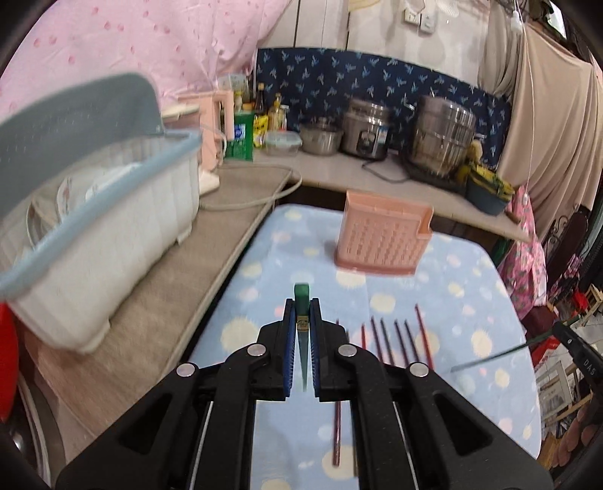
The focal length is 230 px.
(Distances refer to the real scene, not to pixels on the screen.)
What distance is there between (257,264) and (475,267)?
0.579m

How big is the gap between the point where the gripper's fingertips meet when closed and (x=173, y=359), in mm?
219

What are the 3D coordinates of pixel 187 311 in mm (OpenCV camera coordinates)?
(-161, 95, 288)

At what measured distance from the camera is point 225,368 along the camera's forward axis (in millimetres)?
62

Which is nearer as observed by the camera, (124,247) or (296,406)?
(124,247)

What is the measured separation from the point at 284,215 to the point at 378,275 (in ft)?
0.960

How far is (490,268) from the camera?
0.517 metres

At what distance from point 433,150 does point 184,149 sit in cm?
88.4

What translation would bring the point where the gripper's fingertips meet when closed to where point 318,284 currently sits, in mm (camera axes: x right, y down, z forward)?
(31, 42, 307)

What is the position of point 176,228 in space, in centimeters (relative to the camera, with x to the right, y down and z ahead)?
(-20.9, -2.6, 34.3)

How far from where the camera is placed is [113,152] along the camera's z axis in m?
0.367

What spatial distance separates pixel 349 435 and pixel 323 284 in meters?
0.280

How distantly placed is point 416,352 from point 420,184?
28.87 inches

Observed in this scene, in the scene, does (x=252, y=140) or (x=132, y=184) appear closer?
(x=132, y=184)

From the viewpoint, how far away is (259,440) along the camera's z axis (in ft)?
0.706

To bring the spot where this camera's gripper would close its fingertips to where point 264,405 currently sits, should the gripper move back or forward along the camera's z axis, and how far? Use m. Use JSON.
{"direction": "forward", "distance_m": 0.126}

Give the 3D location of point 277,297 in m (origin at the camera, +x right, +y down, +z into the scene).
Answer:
(-0.045, 0.095, 0.404)

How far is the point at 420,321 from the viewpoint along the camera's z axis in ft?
1.238

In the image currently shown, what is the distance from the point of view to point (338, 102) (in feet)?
3.479

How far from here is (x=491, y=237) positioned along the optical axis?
79.6 centimetres

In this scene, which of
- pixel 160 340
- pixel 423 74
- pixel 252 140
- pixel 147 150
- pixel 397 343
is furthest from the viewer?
pixel 423 74

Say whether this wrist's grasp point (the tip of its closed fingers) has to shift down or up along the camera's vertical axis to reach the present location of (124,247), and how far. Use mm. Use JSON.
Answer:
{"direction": "up", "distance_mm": 31}

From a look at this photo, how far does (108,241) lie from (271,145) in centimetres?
74.9

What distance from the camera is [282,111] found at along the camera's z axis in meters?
0.999

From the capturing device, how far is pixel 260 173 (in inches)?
26.36

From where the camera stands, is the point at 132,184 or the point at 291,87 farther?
the point at 291,87

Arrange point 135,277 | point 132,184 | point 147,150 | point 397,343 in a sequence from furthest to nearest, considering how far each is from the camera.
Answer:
1. point 147,150
2. point 397,343
3. point 135,277
4. point 132,184
